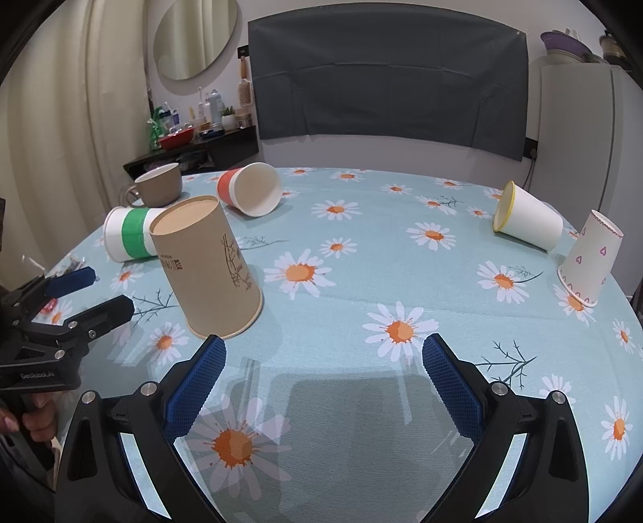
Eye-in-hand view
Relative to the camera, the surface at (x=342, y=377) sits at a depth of 141 millimetres.
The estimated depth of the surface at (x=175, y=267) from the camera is 133 millimetres.
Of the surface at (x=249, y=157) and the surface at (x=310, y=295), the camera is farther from the surface at (x=249, y=157).
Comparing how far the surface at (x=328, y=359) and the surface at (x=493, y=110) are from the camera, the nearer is the surface at (x=328, y=359).
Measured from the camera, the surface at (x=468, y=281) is 201 millimetres away.
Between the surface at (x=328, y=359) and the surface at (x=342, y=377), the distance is 16 millimetres.
